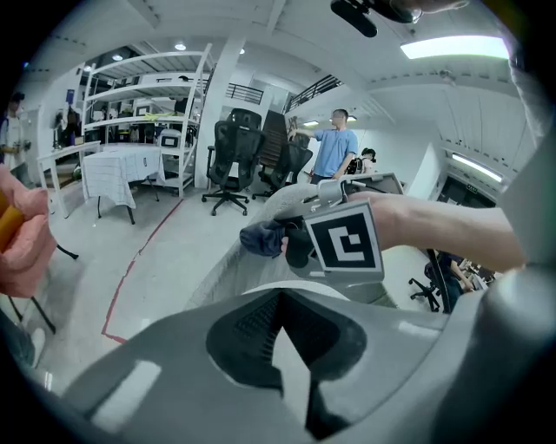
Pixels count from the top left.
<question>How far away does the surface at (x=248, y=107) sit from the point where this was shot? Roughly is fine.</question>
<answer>331 centimeters</answer>
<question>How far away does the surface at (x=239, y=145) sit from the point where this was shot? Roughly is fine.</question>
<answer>111 centimeters</answer>
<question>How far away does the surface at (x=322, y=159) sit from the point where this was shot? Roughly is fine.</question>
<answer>141 centimeters</answer>
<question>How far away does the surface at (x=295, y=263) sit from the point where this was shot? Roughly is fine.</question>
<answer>19 centimeters</answer>
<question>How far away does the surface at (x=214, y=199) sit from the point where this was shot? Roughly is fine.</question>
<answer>171 centimeters</answer>
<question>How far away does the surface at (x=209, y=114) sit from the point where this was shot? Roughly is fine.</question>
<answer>144 centimeters</answer>
